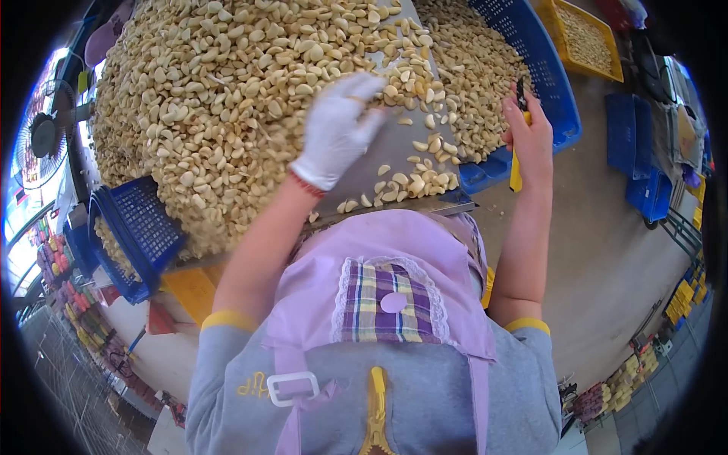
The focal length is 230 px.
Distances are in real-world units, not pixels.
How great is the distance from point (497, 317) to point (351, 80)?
40.4 centimetres

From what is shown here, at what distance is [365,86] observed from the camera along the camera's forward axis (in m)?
0.242

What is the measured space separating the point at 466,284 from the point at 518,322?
104 millimetres

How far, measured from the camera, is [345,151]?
0.262 meters

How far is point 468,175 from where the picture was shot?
45.8 cm

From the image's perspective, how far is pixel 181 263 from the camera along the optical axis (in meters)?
0.468

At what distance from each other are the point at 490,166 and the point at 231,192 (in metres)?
0.572

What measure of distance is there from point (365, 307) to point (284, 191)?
18.2cm

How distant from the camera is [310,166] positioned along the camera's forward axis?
0.875 ft

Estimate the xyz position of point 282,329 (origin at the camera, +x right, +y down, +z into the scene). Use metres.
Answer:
(-0.069, 0.083, 0.177)

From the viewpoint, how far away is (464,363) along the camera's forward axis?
0.510 ft

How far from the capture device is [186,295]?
1056 mm

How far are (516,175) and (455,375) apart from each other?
0.974ft

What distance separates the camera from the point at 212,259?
47.4 centimetres

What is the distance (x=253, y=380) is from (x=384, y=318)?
127 mm

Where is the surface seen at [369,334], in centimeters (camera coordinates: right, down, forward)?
(0.4, 7.1, 14.9)

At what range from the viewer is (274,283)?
0.293 m

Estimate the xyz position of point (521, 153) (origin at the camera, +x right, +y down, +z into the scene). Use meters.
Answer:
(0.200, -0.099, 0.238)
